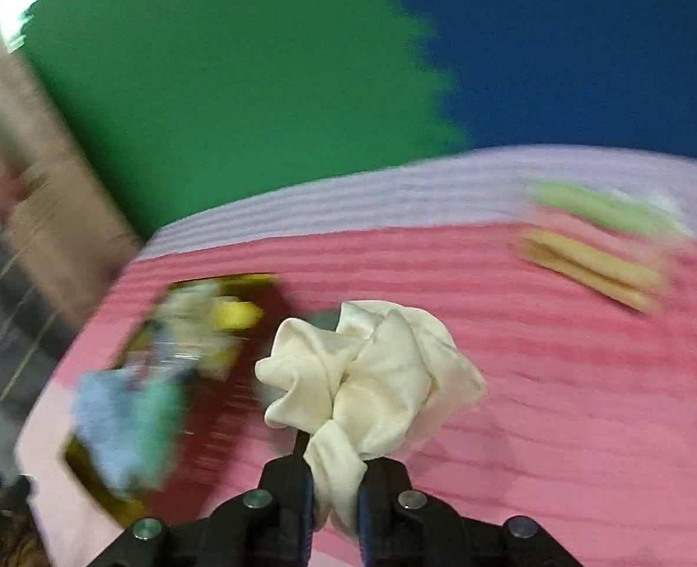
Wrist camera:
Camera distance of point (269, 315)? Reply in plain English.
The z-distance from the camera to point (269, 315) is 0.282 meters.
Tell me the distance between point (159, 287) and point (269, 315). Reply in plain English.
The distance of point (159, 287) from point (269, 315) is about 0.309 meters.
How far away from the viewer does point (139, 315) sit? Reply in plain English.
Measured from the camera, point (139, 315) is 0.455 meters away.
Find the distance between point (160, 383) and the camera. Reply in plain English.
The image puts point (160, 383) at a depth of 0.221 meters.
